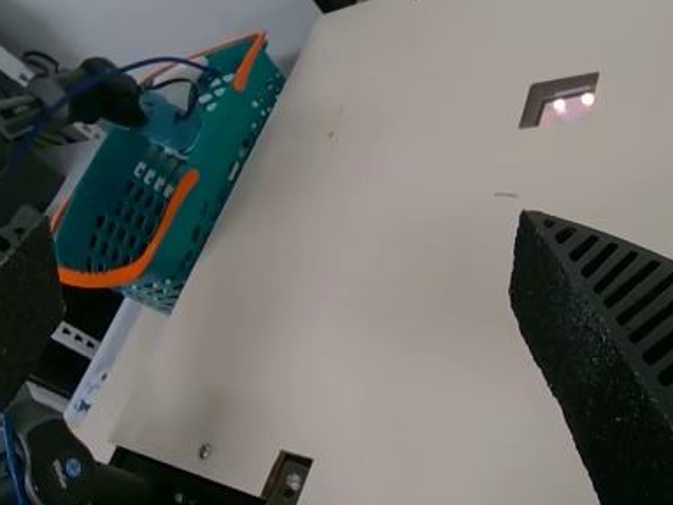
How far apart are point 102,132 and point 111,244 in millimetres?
511

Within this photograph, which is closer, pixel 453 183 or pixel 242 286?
pixel 453 183

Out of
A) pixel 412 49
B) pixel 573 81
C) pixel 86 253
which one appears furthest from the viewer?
pixel 86 253

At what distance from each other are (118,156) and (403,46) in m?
0.467

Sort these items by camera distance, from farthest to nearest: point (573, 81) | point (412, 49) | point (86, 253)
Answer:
point (86, 253)
point (412, 49)
point (573, 81)

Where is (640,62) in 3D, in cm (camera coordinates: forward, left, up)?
(55.4, -24.6, 15.4)

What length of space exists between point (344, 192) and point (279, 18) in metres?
0.461

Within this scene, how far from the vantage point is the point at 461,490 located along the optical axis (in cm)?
45.4

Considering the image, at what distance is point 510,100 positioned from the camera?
2.041 ft

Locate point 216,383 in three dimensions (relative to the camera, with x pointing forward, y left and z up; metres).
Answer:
(0.658, 0.115, -0.124)

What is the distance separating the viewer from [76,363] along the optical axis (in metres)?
1.457

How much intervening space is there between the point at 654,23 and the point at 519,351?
11.94 inches

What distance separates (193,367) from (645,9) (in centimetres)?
53.0

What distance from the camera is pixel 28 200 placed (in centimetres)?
134.7

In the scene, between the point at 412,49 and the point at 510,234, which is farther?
the point at 412,49

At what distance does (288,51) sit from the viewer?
109.9 cm

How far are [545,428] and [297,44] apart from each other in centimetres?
79.7

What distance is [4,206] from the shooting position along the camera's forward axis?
1.305m

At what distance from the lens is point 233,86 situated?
2.759ft

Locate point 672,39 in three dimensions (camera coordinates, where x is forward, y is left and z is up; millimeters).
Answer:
(547, -268, 170)

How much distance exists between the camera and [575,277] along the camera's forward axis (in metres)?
0.097

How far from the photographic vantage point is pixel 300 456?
0.550m

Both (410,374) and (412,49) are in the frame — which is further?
(412,49)
